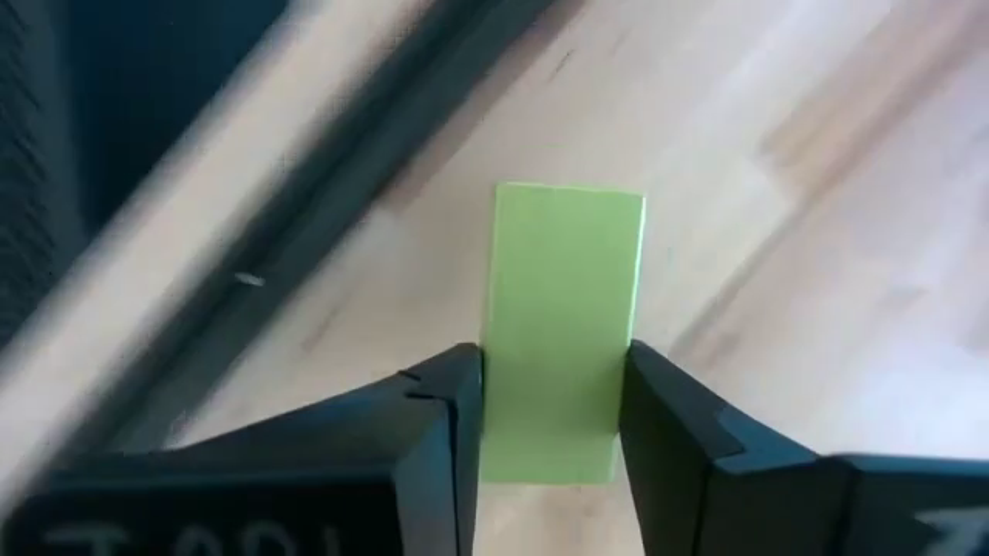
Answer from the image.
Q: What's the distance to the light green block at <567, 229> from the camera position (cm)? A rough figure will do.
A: 10 cm.
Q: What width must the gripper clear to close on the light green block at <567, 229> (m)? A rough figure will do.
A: 0.03 m.
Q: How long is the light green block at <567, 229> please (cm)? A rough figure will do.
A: 6 cm.
